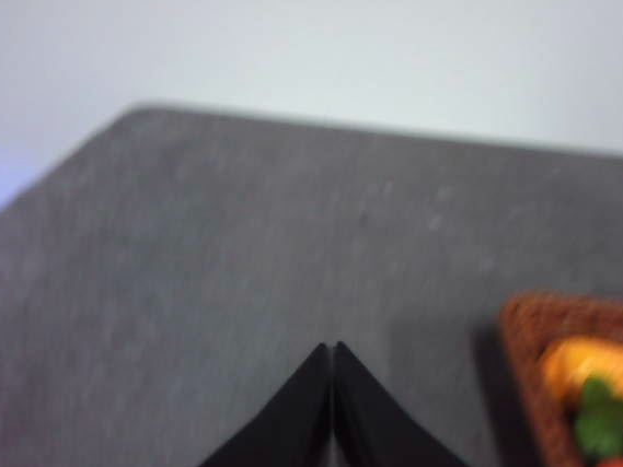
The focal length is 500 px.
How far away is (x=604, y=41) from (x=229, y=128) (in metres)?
0.545

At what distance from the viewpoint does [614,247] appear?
1.715 feet

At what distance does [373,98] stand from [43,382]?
581 mm

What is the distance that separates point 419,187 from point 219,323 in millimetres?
330

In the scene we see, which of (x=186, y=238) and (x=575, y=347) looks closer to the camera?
(x=575, y=347)

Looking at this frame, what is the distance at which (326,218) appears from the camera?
0.532 m

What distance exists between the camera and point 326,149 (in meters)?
0.696

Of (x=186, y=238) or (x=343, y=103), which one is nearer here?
(x=186, y=238)

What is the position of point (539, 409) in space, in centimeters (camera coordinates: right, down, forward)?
(11.7, 9.0, 25.0)

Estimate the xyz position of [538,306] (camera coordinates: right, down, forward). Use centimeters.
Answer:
(15.3, 5.0, 33.0)

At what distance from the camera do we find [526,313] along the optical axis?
32.4 cm

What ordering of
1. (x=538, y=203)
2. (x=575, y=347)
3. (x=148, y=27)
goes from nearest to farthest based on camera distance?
(x=575, y=347)
(x=538, y=203)
(x=148, y=27)

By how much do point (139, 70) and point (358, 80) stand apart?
0.327 metres

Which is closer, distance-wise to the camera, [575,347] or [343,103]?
[575,347]

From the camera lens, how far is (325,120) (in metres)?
0.775

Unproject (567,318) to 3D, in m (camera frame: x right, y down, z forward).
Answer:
(0.175, 0.058, 0.333)

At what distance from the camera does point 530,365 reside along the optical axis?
0.900 feet

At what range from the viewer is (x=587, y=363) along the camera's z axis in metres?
0.289

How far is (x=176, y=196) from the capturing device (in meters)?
0.548

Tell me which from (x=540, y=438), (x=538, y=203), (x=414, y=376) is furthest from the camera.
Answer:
(x=538, y=203)

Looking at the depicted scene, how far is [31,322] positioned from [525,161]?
2.099 feet

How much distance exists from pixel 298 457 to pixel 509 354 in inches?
9.66

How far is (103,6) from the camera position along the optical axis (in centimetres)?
72.1
